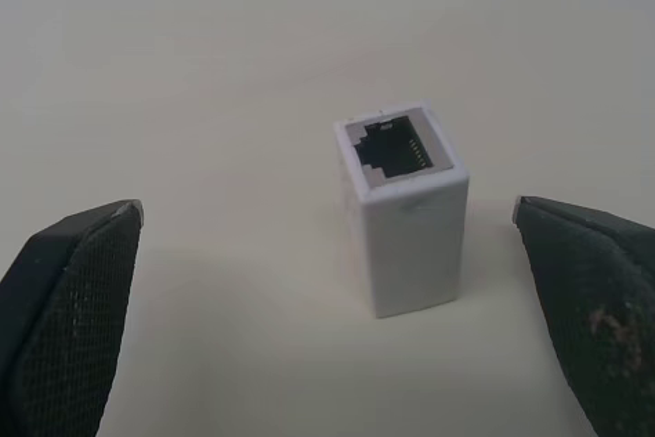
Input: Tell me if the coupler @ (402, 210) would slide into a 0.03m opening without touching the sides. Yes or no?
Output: Yes.
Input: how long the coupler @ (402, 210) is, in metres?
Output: My estimate is 0.039m.
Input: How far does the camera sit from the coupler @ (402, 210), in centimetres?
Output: 9.2cm.
